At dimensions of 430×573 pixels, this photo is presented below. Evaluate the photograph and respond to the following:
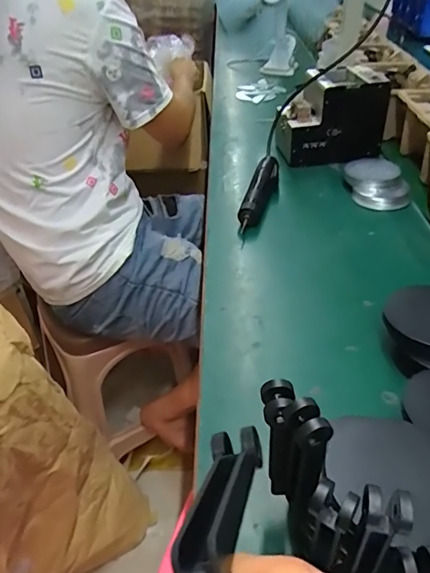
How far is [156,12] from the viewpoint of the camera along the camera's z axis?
1840mm

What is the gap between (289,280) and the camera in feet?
1.979

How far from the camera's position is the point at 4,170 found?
0.768 m

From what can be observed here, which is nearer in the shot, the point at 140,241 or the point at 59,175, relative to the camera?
the point at 59,175

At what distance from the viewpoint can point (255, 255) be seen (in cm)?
66.1

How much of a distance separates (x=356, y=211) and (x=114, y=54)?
0.461 meters

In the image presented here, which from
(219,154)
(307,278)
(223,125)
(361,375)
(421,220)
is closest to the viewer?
(361,375)

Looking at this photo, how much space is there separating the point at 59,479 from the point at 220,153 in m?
0.698

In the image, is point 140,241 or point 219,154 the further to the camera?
point 219,154

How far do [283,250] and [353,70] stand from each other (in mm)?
451

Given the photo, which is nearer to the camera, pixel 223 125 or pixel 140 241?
pixel 140 241

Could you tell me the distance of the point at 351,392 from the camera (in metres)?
0.474

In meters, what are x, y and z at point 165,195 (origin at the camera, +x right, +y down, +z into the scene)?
(-0.122, -0.226, 1.138)

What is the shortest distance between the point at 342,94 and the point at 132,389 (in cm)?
98.8

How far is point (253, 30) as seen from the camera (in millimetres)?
1469

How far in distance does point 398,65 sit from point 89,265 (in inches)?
33.86

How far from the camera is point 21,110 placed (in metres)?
0.738

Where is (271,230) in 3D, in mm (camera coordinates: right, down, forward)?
(86, -86, 705)

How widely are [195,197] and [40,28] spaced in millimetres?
541

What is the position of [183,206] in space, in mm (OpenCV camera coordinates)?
(-75, -193, 1105)

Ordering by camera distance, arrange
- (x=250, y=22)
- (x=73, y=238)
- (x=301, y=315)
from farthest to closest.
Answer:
1. (x=250, y=22)
2. (x=73, y=238)
3. (x=301, y=315)

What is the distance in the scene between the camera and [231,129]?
3.407ft

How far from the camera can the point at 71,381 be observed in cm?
100.9
